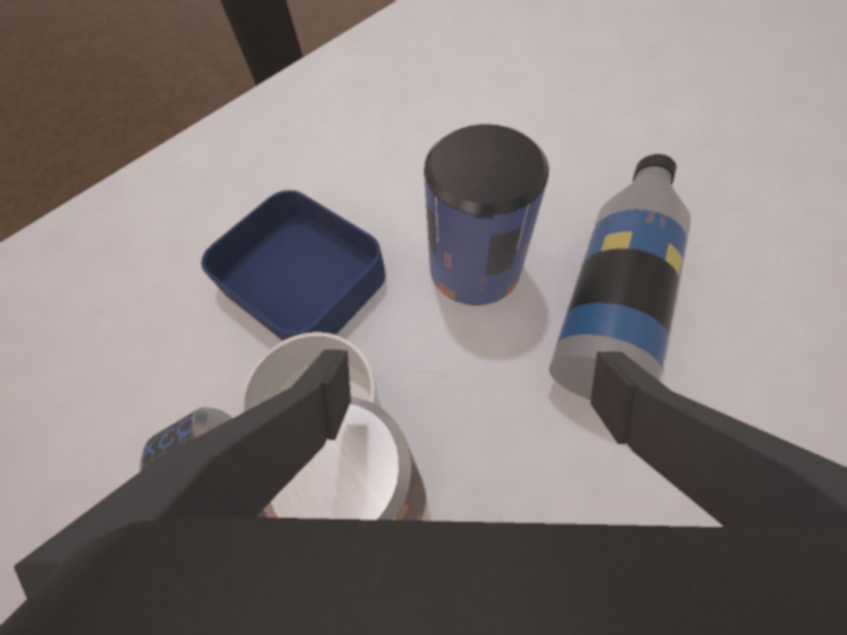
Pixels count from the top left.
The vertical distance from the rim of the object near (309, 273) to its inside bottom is 0.030 metres.
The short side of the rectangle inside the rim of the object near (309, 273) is 0.095 metres.
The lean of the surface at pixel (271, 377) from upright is 6°.
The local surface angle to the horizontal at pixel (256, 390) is 87°.
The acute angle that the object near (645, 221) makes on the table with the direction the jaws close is 67°.
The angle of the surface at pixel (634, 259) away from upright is 80°.
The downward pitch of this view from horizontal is 62°.
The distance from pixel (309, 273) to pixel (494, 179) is 0.177 metres.
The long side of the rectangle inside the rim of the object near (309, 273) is 0.112 metres.
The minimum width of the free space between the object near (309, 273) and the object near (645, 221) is 0.139 metres.
